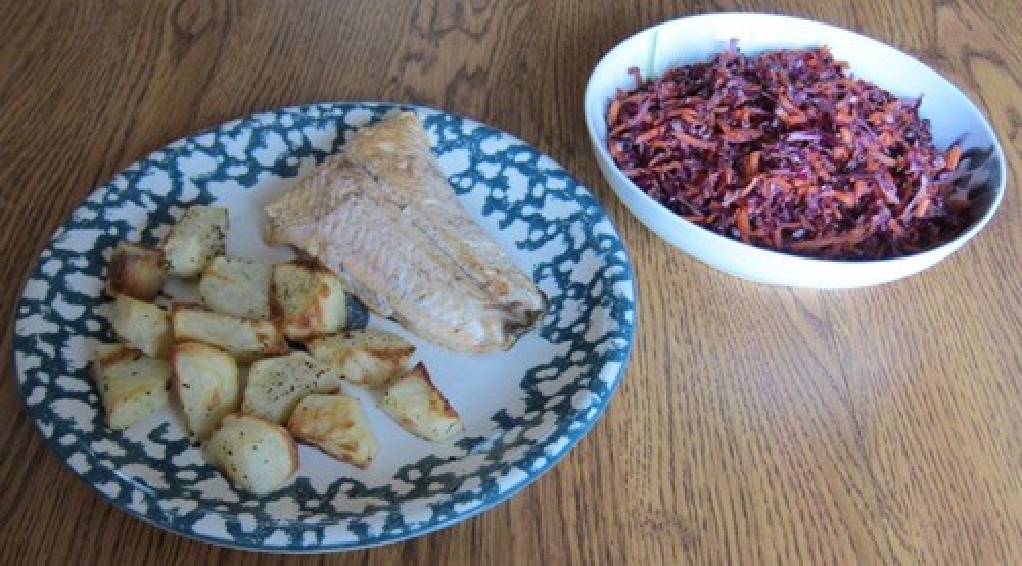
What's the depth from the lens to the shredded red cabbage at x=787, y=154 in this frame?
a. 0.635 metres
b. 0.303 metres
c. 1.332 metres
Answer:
a
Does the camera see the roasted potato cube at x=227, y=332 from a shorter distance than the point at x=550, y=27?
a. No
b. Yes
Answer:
b
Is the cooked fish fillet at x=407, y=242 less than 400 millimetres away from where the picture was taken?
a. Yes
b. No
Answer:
b
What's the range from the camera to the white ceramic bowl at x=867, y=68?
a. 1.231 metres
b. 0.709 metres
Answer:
b
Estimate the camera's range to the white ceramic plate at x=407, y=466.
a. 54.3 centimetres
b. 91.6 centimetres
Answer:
a
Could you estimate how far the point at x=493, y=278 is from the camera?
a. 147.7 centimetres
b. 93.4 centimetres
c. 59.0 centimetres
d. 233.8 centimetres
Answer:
c
